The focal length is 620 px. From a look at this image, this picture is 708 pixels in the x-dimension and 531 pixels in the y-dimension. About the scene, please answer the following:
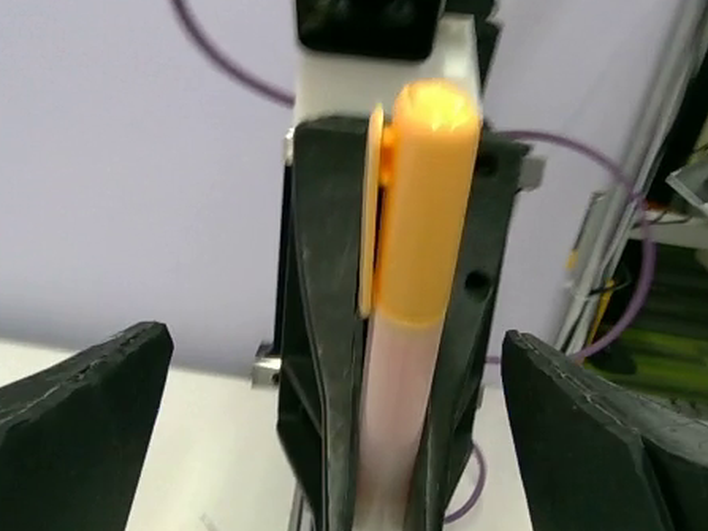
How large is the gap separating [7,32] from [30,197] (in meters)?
0.184

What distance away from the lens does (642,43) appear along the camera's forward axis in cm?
62.7

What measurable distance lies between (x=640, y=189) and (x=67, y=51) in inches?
24.79

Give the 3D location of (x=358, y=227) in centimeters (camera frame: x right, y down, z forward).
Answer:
(0.1, -1.0, 17.0)

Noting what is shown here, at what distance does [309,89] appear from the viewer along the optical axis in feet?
0.634

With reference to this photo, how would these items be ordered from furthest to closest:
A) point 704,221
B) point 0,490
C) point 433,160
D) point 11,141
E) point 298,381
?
point 704,221 → point 11,141 → point 298,381 → point 433,160 → point 0,490

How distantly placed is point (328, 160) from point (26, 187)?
0.674 meters

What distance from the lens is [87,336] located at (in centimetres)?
81.8

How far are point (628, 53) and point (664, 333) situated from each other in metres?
2.555

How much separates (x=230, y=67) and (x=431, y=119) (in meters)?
0.598

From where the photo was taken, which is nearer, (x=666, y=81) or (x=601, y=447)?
(x=601, y=447)

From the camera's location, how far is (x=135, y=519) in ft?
1.900

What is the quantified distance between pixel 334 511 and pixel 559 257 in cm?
66.1

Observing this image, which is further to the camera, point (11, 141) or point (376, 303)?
point (11, 141)

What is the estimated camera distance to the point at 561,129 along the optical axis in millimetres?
670

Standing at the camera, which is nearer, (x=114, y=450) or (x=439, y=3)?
(x=114, y=450)

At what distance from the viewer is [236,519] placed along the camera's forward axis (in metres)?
0.599

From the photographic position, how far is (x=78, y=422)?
10.5 centimetres

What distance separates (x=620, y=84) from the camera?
0.647 meters

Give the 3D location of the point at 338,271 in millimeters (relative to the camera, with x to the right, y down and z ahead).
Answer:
(-4, 2, 166)

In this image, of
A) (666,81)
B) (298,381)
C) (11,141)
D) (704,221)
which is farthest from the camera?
(704,221)

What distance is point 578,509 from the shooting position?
98mm

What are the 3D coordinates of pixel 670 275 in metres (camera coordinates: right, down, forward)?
(1.783, 0.054, 3.473)
